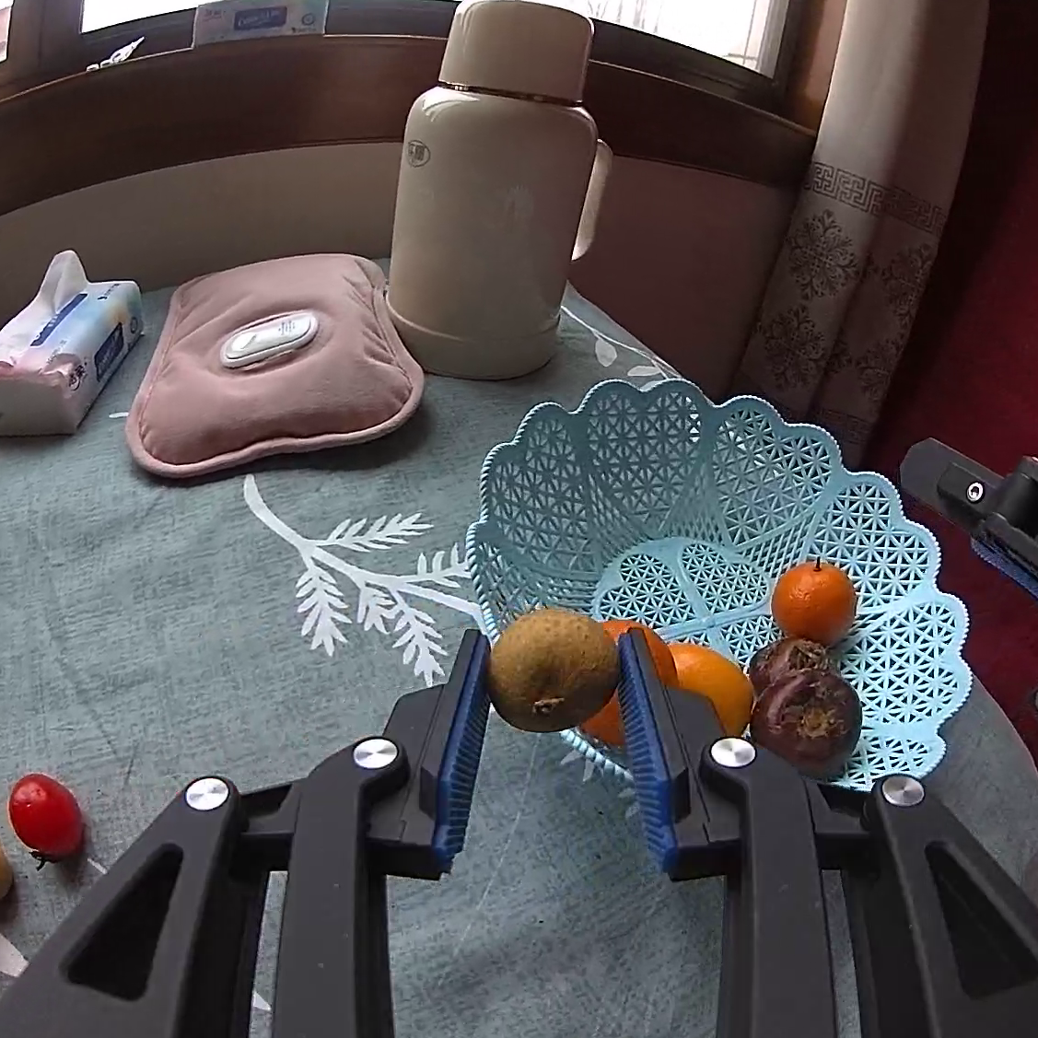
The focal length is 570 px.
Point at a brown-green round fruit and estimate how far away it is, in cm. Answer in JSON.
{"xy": [553, 670], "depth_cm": 10.5}
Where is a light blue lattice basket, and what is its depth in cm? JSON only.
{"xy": [652, 465], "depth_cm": 27.9}
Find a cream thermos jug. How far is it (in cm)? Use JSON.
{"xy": [500, 189], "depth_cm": 28.6}
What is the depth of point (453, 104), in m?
0.26
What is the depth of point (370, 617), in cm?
21.2
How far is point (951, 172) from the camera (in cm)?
60.1
